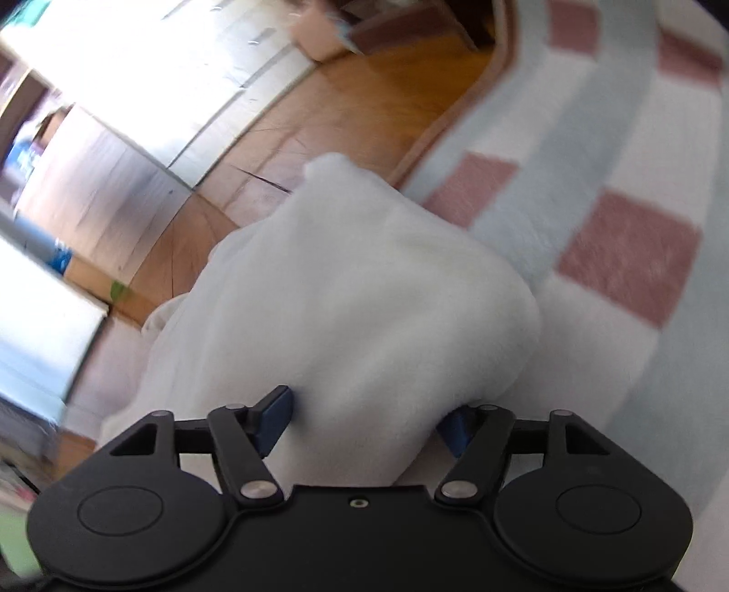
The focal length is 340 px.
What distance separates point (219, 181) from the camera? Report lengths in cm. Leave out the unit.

82.0

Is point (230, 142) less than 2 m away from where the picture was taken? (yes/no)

yes

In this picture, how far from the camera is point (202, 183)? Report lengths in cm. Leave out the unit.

101.6

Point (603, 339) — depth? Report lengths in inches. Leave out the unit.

4.9

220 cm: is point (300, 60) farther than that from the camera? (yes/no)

no

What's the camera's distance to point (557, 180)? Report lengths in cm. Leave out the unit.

17.6

